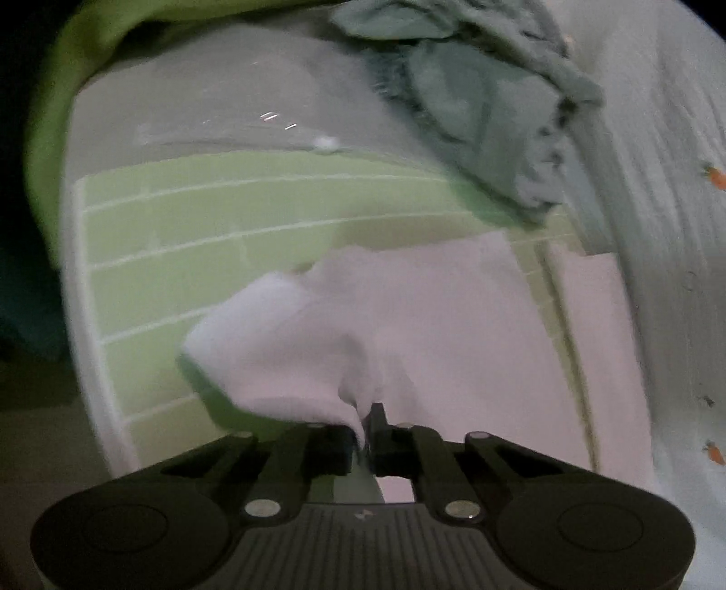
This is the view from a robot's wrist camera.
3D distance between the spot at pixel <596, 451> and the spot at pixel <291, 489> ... 370mm
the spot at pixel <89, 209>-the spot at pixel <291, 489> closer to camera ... The spot at pixel <291, 489>
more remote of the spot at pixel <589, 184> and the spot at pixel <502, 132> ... The spot at pixel <589, 184>
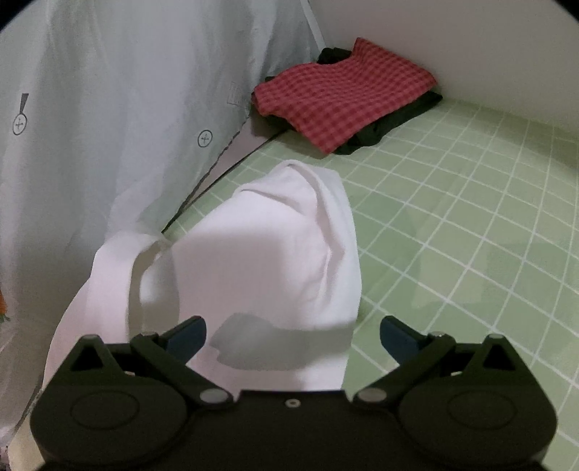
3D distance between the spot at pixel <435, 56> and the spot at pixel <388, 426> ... 502mm
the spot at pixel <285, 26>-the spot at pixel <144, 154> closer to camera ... The spot at pixel <144, 154>
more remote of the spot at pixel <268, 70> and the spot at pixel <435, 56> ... The spot at pixel <268, 70>
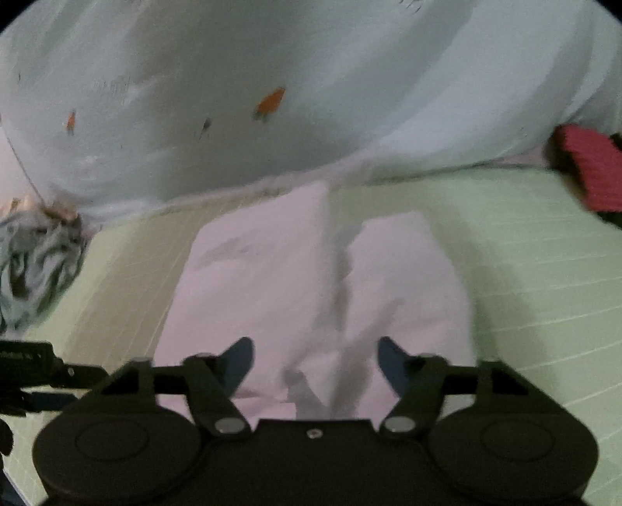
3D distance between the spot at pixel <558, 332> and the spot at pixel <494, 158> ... 372mm
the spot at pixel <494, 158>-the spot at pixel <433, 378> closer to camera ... The spot at pixel <433, 378>
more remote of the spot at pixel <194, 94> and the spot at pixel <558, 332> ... The spot at pixel <194, 94>
